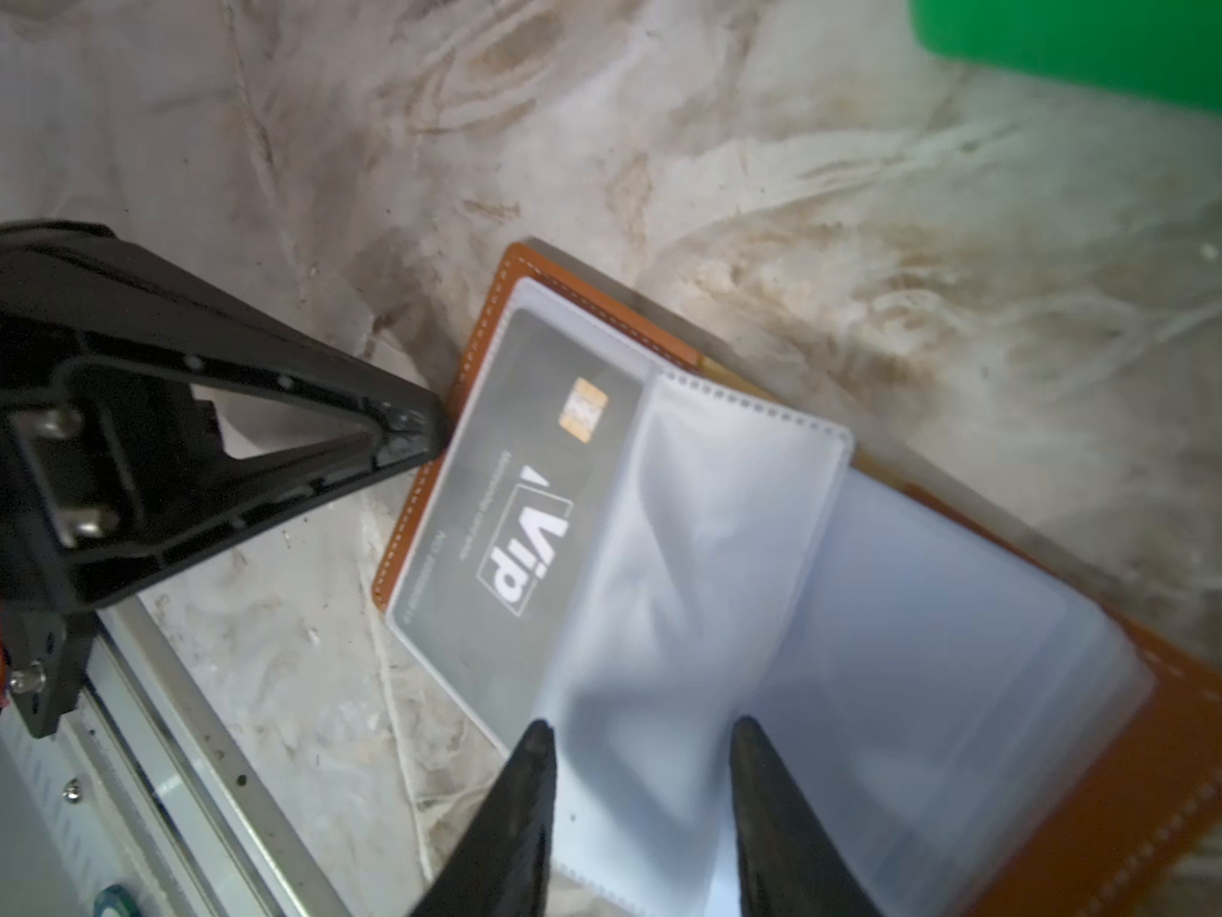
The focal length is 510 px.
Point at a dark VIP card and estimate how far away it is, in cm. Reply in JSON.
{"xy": [494, 565], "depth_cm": 12.2}
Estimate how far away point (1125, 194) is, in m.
0.081
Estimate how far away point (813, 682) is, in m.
0.092
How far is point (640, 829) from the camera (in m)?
0.101
